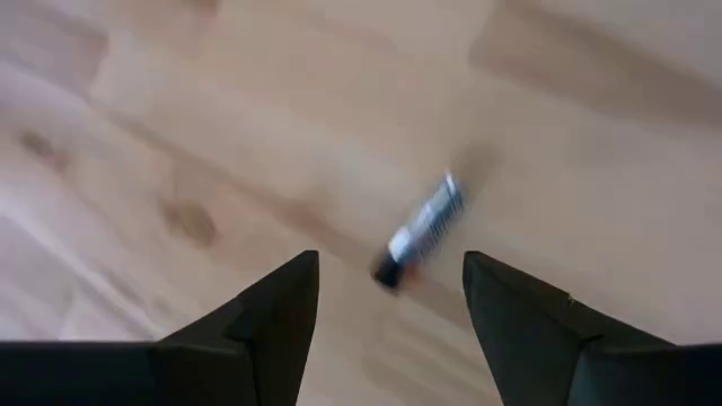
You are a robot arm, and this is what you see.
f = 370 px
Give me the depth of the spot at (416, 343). Somewhere near 14.6 centimeters.
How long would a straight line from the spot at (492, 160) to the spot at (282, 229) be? Around 9.4 centimeters, point to point.
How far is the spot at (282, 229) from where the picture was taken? It's roughly 16.6 centimeters from the lens.
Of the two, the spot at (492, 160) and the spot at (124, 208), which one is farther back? The spot at (124, 208), by depth.
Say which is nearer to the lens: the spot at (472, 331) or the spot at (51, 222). That would be the spot at (472, 331).
